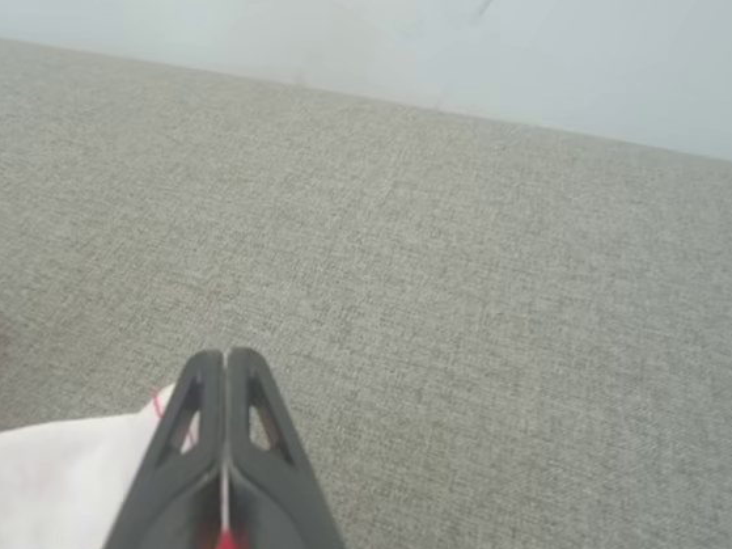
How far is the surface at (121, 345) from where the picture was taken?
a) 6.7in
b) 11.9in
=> a
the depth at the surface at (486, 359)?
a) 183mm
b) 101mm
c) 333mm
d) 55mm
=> a
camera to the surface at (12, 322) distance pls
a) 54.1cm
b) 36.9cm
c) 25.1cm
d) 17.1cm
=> d
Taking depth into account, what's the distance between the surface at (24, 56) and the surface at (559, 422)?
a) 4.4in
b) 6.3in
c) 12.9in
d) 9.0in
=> c
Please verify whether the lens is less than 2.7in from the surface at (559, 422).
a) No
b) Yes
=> a
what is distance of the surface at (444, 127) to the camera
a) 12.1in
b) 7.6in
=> a
